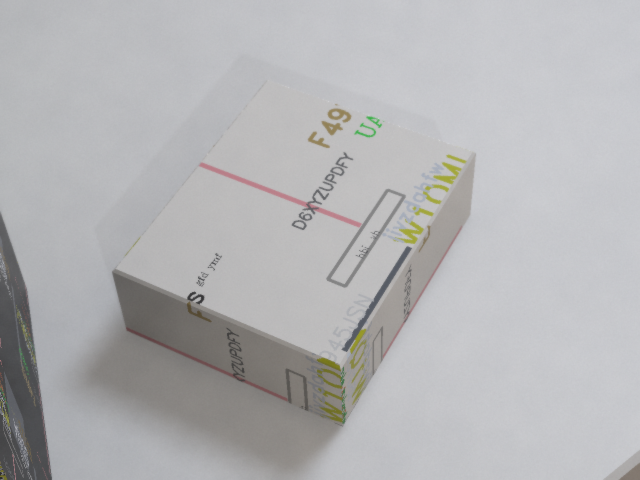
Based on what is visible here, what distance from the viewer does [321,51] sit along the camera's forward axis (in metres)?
0.425

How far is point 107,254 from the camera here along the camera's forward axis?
370 mm

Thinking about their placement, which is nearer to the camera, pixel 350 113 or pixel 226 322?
pixel 226 322

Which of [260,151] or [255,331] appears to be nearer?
[255,331]

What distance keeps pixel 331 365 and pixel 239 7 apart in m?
0.176

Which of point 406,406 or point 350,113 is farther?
point 350,113

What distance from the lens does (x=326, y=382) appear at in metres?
0.317

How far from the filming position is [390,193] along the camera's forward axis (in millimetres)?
345

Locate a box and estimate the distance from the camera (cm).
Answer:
[298, 248], 33.3 cm

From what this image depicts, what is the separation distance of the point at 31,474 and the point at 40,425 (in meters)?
0.040

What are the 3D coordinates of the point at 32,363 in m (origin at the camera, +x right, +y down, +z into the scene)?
(-0.077, 0.033, 0.334)

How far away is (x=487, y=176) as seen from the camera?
1.266 feet

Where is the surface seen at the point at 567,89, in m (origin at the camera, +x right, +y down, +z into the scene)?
(0.081, -0.049, 0.410)

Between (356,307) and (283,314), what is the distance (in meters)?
0.019

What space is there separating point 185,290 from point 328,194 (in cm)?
4.9

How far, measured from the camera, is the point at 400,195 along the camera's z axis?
344mm

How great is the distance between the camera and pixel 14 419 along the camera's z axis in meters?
0.274

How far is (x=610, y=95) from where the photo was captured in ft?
1.336
